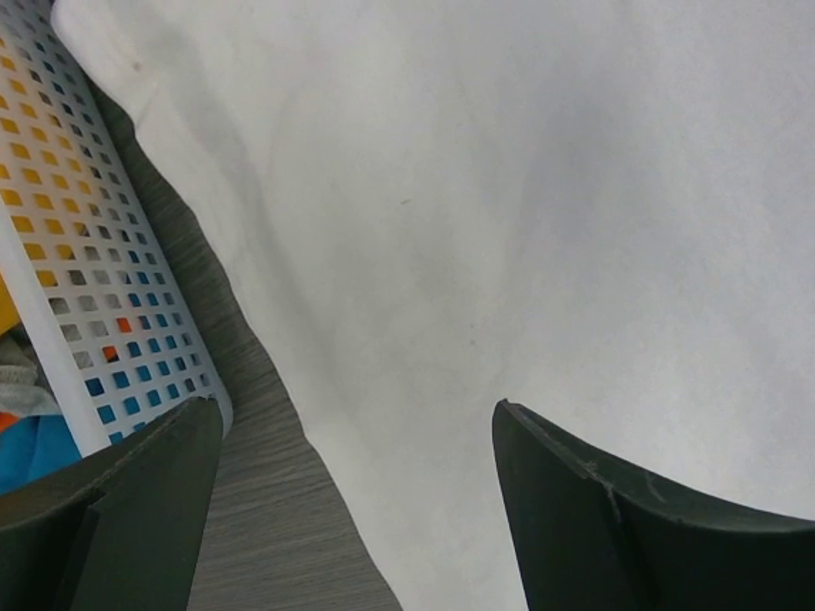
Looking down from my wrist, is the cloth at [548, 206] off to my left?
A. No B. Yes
A.
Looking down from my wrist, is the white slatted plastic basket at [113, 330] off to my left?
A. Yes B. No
A.
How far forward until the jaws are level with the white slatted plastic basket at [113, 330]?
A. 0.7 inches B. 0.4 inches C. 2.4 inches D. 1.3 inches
C.
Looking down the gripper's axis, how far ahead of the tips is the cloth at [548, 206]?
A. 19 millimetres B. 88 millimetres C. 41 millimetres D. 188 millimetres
B.
